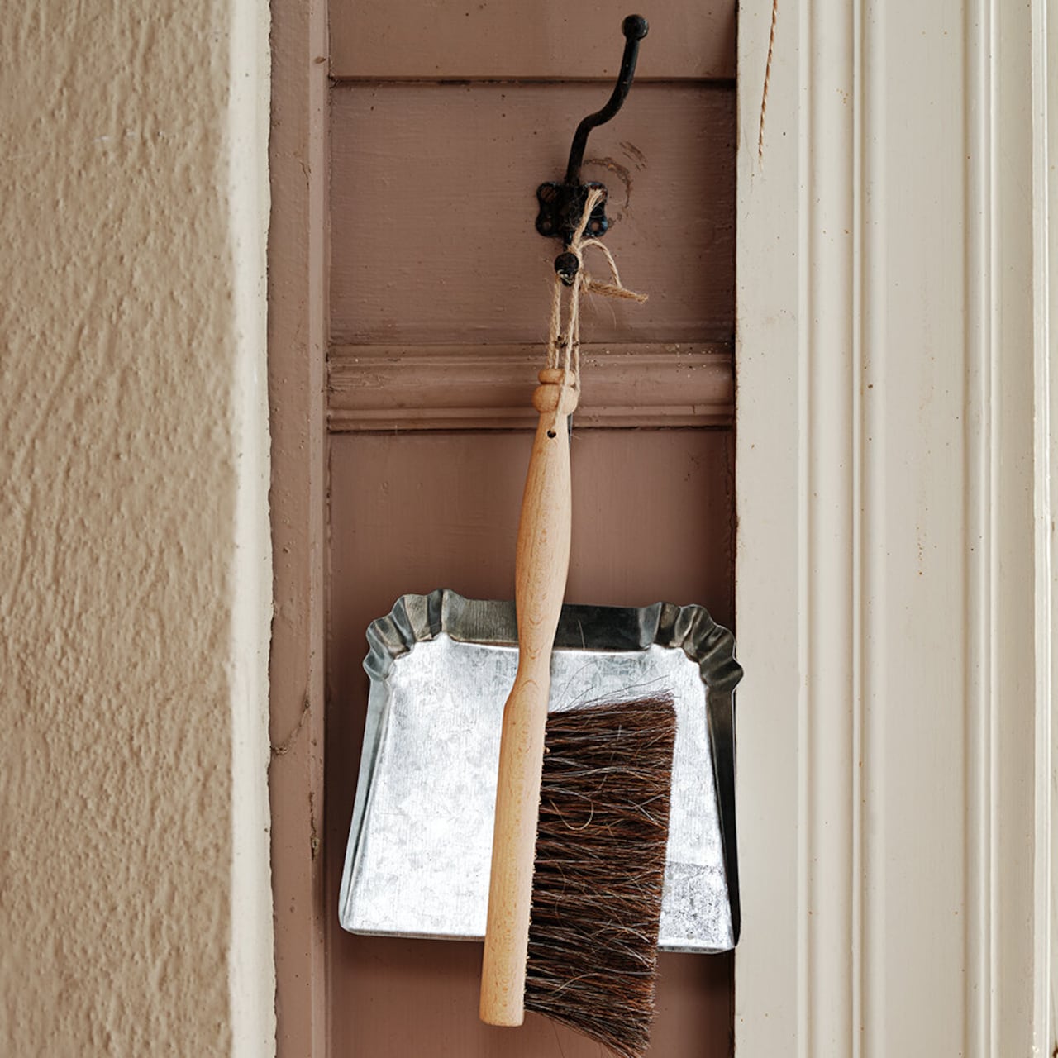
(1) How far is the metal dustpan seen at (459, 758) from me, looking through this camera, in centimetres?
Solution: about 79.4 cm
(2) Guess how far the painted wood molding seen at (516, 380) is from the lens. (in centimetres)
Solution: about 80.3 cm
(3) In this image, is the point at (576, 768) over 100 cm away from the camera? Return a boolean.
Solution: false
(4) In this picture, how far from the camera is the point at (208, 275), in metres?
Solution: about 0.745 m
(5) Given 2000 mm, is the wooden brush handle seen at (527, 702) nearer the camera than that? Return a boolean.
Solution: true
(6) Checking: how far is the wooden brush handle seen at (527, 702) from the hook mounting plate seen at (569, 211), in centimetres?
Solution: about 27.5 cm
